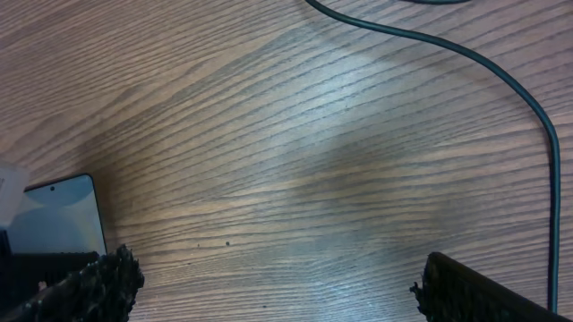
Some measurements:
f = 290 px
Q: Approach-axis distance from fingertips to the phone, please.
A: Roughly 13.3 cm.
Q: Determine if the phone is positioned left of the end effector. Return a boolean.
A: True
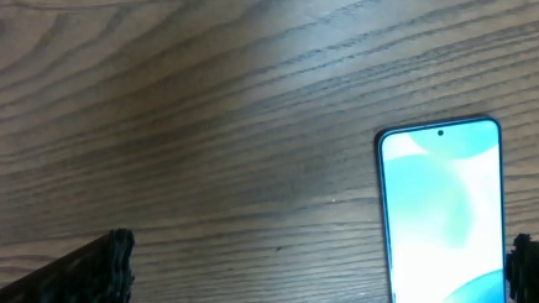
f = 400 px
Q: Approach-axis distance from fingertips to the phone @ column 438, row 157, please.
A: Roughly 13.2 cm.
Q: Determine if the phone is positioned left of the end effector. Return a boolean.
A: False
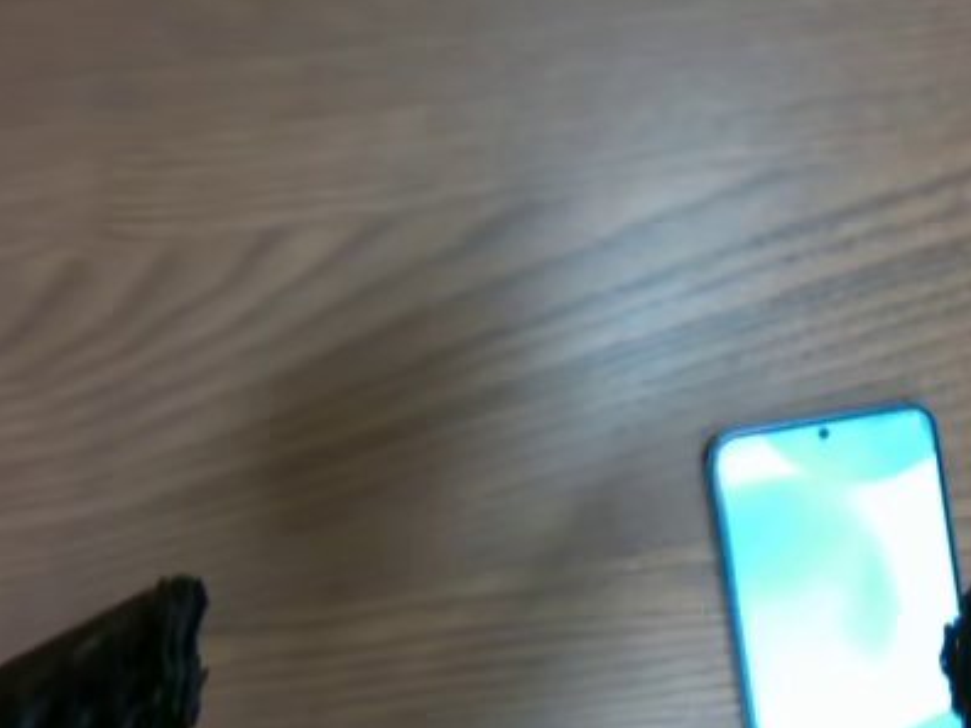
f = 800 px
Q: Approach-axis distance from fingertips to the phone, please.
A: Roughly 14.0 cm.
Q: Determine if the phone is positioned left of the end effector. Return a boolean.
A: False
